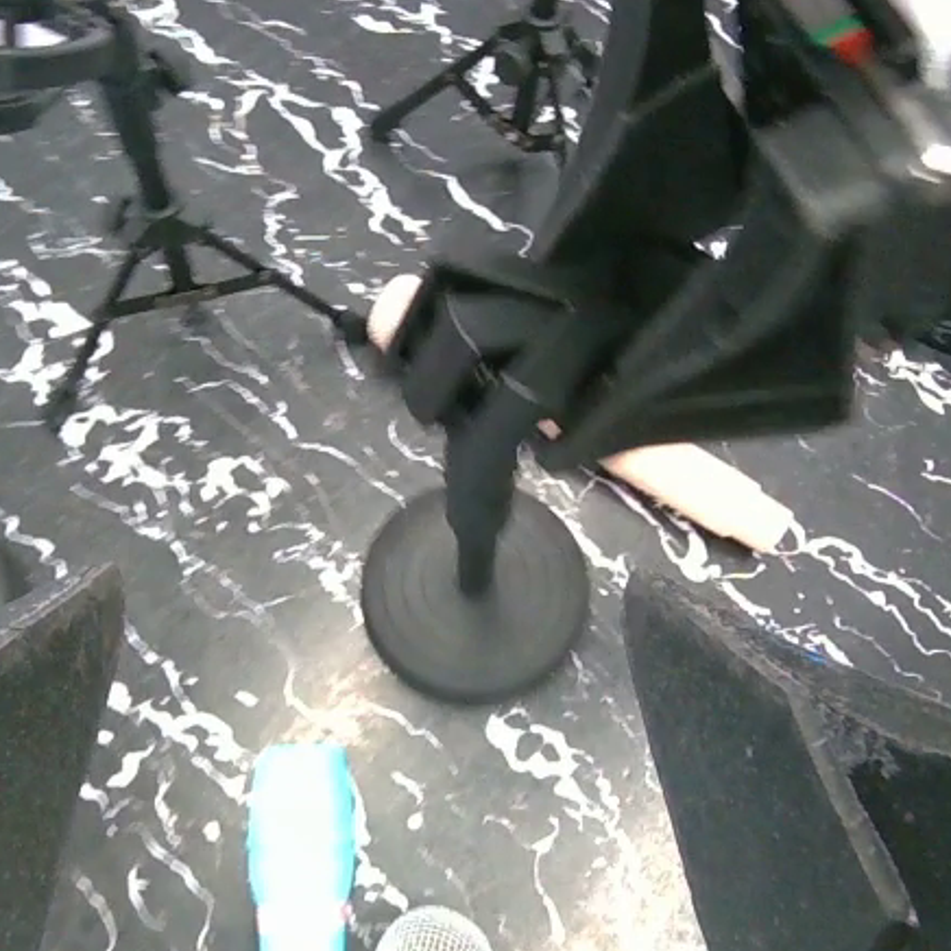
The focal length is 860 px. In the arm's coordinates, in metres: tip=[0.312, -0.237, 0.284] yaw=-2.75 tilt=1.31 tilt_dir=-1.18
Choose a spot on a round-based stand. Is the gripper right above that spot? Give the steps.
Round-based stand: pixel (465, 651)
Spot straight below the gripper: (360, 771)
Offset right in the image: about 0.048 m
Offset up in the image: about 0.054 m
Image right, in the arm's axes = (cos(yaw), sin(yaw)) = (cos(-2.75), sin(-2.75)) = (-0.924, -0.382)
Image up, in the arm's axes = (-sin(yaw), cos(yaw)) = (0.382, -0.924)
Move = offset right * image right + offset up * image up = 0.048 * (-0.924, -0.382) + 0.054 * (0.382, -0.924) = (-0.024, -0.068) m
New position = tip + move = (0.312, -0.237) + (-0.024, -0.068) = (0.288, -0.305) m
Length of the move = sqrt((-0.024)^2 + (-0.068)^2) = 0.072 m
Lined up (within 0.02 m)? 0.072 >= 0.02, so no
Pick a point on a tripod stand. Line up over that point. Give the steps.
Tripod stand: pixel (537, 46)
Spot straight below the gripper: (360, 771)
Offset right in the image: about 0.085 m
Offset up in the image: about 0.355 m
Image right, in the arm's axes = (cos(yaw), sin(yaw)) = (cos(-2.75), sin(-2.75)) = (-0.924, -0.382)
Image up, in the arm's axes = (-sin(yaw), cos(yaw)) = (0.382, -0.924)
Move = offset right * image right + offset up * image up = 0.085 * (-0.924, -0.382) + 0.355 * (0.382, -0.924) = (0.057, -0.360) m
New position = tip + move = (0.312, -0.237) + (0.057, -0.360) = (0.369, -0.597) m
Length of the move = sqrt(0.057^2 + (-0.360)^2) = 0.364 m
Lined up to begin with (within 0.02 m)? 0.364 >= 0.02, so no
